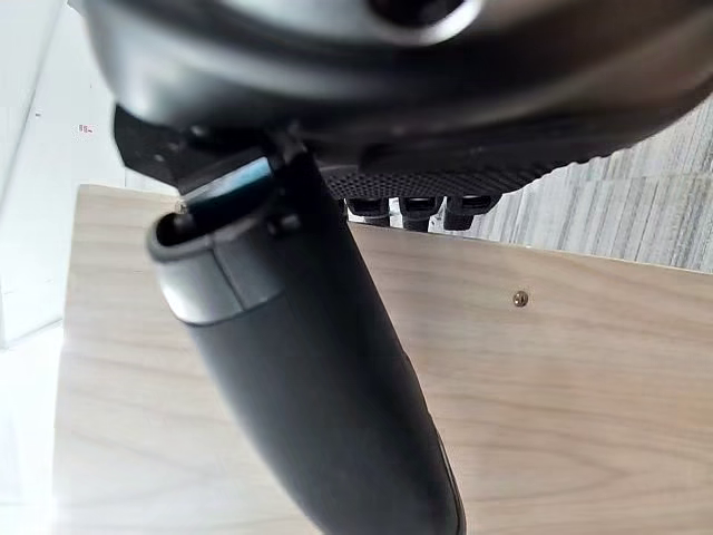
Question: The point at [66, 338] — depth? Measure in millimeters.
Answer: Around 106 mm

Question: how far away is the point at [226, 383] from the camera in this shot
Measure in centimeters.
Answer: Around 5.9 cm

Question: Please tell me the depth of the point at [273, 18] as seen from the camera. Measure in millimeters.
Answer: Around 36 mm

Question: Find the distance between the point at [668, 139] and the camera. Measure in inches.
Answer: Around 28.3 in

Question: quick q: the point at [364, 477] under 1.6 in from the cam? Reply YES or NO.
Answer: NO

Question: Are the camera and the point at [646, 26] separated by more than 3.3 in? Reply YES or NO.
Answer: NO

